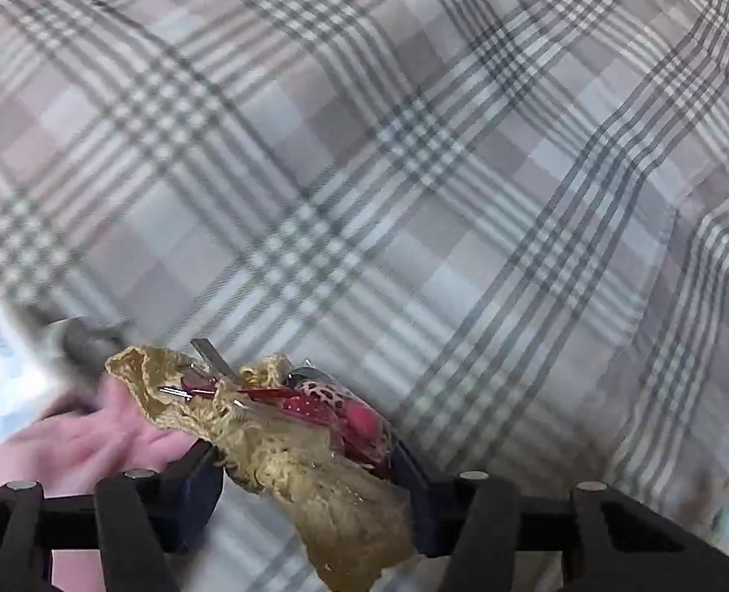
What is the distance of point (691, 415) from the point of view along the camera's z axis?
0.818 ft

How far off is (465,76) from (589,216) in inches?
4.15

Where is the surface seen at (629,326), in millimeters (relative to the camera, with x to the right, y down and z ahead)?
(139, 14, 259)

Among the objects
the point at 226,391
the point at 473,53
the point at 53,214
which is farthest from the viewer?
the point at 473,53

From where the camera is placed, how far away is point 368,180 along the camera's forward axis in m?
0.26

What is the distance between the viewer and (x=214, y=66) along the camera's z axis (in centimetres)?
22.8

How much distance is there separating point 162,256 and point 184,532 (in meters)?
0.15

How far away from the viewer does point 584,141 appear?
1.023ft

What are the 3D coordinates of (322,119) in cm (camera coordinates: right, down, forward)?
(-1.9, -8.4, 24.9)

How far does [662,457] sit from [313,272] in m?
0.20

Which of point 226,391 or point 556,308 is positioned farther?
point 556,308

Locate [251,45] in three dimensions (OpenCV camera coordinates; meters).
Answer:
(-0.052, -0.121, 0.237)

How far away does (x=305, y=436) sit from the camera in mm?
138

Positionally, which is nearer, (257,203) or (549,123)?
(257,203)

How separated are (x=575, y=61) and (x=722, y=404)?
0.758ft

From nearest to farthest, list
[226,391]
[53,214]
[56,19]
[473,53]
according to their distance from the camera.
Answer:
[226,391]
[53,214]
[56,19]
[473,53]

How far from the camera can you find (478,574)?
0.07 m

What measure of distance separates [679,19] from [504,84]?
0.742ft

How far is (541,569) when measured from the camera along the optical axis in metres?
0.20

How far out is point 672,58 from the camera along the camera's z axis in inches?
11.96

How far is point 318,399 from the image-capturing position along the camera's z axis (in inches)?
5.87

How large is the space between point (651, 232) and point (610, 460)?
0.15 meters

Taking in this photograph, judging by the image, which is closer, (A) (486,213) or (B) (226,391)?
(B) (226,391)
